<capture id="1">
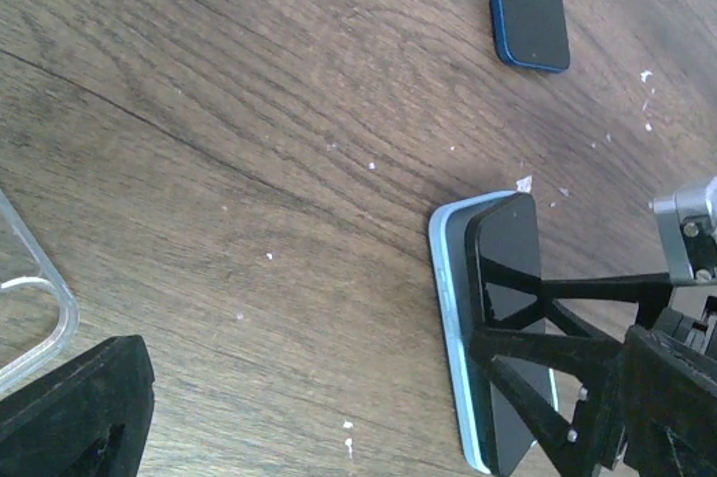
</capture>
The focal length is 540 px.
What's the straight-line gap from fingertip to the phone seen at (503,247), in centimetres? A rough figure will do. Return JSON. {"answer_cm": 22}
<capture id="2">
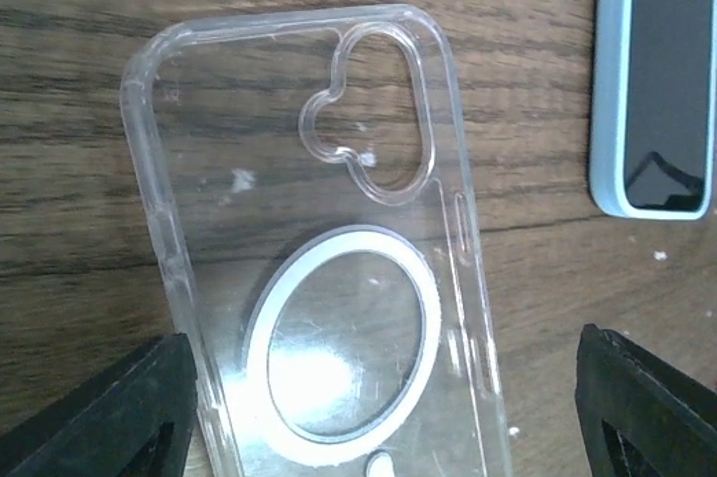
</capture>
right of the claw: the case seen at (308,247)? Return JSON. {"answer": false}
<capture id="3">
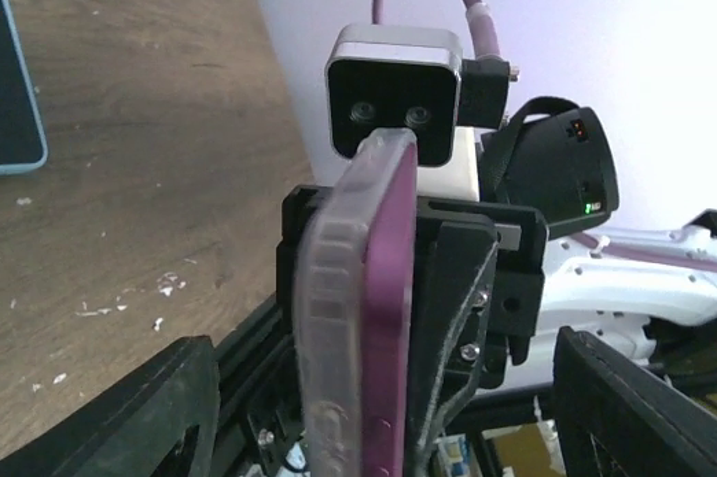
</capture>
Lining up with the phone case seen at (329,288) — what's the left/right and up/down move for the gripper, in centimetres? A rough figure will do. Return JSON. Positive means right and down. {"right_cm": -1, "down_cm": -2}
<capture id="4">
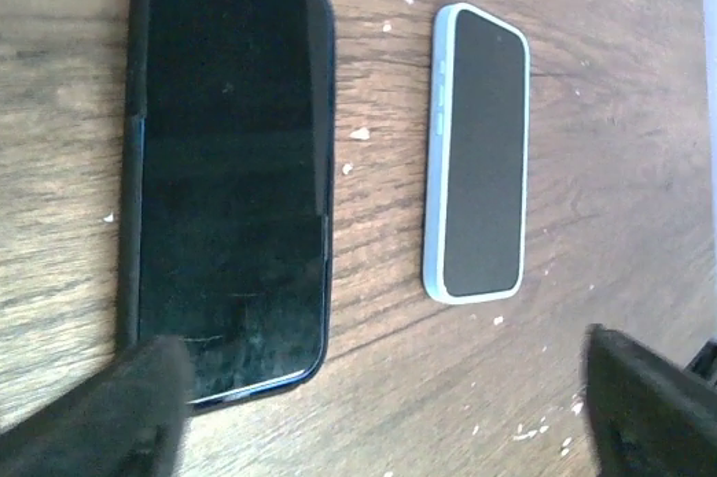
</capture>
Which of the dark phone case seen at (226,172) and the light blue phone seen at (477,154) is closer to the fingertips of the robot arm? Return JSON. {"answer": "dark phone case"}
